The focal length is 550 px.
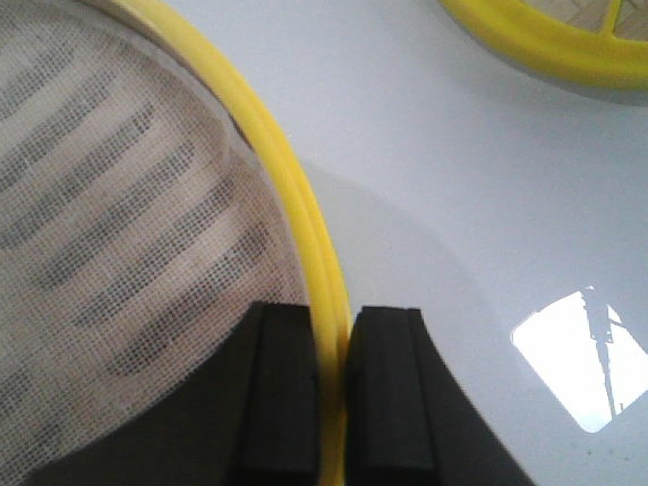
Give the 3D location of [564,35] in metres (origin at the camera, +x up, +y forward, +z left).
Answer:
(0.086, 0.226, -0.099)

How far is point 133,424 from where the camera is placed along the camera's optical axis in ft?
0.245

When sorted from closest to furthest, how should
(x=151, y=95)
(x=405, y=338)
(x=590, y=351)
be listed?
(x=405, y=338), (x=151, y=95), (x=590, y=351)

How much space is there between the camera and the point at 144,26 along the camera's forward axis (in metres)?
0.125

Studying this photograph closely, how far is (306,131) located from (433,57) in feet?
0.219

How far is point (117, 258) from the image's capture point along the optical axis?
148 millimetres

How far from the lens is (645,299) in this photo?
9.27 inches

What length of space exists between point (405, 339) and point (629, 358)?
175 mm

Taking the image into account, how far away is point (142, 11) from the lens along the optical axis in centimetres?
11.8

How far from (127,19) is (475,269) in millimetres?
168

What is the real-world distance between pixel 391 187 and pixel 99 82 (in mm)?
133

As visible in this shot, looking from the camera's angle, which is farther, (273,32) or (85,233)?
(273,32)

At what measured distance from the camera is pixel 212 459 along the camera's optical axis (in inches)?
2.67

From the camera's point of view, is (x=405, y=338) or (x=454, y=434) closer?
(x=454, y=434)

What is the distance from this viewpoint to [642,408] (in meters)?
0.231

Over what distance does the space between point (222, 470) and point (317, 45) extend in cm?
21.8

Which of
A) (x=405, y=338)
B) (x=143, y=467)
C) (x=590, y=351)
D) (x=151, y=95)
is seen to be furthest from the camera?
(x=590, y=351)

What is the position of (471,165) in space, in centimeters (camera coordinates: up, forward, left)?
(3.4, 24.3, -6.5)

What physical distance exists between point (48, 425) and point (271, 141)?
9.5cm

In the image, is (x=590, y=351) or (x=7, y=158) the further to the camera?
(x=590, y=351)

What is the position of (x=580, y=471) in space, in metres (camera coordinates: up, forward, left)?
(-0.093, 0.230, -0.105)

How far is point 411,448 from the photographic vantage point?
75mm

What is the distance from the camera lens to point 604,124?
0.797ft
